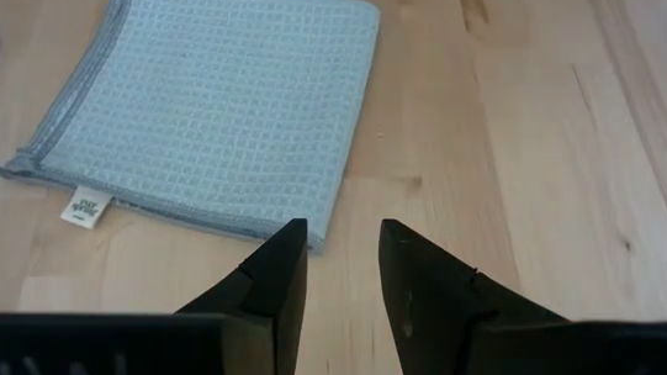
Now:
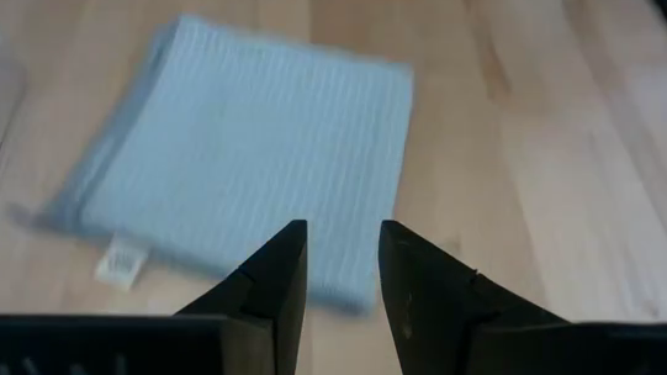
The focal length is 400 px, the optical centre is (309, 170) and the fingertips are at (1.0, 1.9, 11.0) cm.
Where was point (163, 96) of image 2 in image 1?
[125, 45]
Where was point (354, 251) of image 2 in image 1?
[313, 190]
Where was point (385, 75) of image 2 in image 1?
[348, 11]
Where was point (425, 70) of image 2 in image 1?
[397, 4]
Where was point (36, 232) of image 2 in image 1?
[7, 181]
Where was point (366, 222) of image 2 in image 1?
[324, 162]
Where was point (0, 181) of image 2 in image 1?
out of view
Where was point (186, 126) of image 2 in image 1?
[147, 74]
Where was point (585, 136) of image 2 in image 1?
[568, 70]
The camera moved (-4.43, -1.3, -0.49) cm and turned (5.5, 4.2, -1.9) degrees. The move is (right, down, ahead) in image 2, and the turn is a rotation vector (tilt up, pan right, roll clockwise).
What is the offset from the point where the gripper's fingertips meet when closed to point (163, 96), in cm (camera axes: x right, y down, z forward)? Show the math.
Same point in image 1: (125, 45)
Lens distortion: small
Without the rotation = (125, 45) rotated by (-5.5, -4.2, 1.9) degrees = (97, 76)
Shift in x = 97 - 163 = -66 px
Pixels from centre = 97 - 309 = -212 px
Depth = (focal length · move right - pixels from centre · move ahead) / shift = (400 · (-4.43) - (-212) · (-0.49)) / (-66) = (-1772 - 103.88) / (-66) = -1875.88 / (-66) = 28.4 cm
Right of the camera = (x - centre x) · depth / focal length = (163 - 309) · 28.4 / 400 = -10.4 cm
Down from the camera = (y - centre y) · depth / focal length = (96 - 170) · 28.4 / 400 = -5.3 cm
Offset = (right, down, depth) - fingertips = (-10.4, -5.3, 28.4) - (1.0, 1.9, 11.0) = (-11.4, -7.2, 17.4) cm
Between the fingers? no
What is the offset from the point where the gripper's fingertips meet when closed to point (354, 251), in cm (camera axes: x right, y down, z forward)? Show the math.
Same point in image 1: (313, 190)
Lens distortion: small
Without the rotation = (313, 190) rotated by (-5.5, -4.2, 1.9) degrees = (282, 229)
Shift in x = 282 - 354 = -72 px
Pixels from centre = 282 - 309 = -27 px
Depth = (focal length · move right - pixels from centre · move ahead) / shift = (400 · (-4.43) - (-27) · (-0.49)) / (-72) = (-1772 - 13.23) / (-72) = -1785.23 / (-72) = 24.8 cm
Right of the camera = (x - centre x) · depth / focal length = (354 - 309) · 24.8 / 400 = 2.8 cm
Down from the camera = (y - centre y) · depth / focal length = (251 - 170) · 24.8 / 400 = 5.0 cm
Offset = (right, down, depth) - fingertips = (2.8, 5.0, 24.8) - (1.0, 1.9, 11.0) = (1.8, 3.1, 13.8) cm
Between the fingers? no
